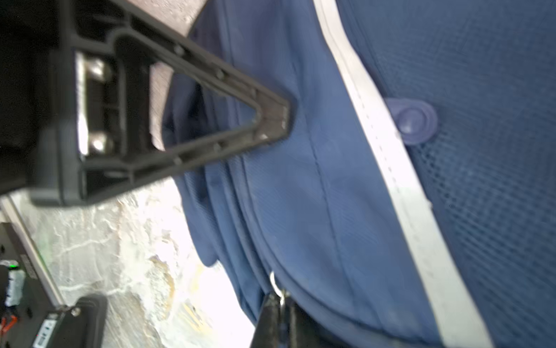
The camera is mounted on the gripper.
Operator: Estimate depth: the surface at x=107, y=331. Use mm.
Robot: 227
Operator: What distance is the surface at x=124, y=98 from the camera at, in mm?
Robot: 77
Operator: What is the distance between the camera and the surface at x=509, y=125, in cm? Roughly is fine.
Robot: 6
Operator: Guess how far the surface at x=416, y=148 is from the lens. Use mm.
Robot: 69
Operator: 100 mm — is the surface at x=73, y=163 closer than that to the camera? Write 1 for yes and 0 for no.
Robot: 1
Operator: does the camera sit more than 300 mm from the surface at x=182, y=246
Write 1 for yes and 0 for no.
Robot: 0
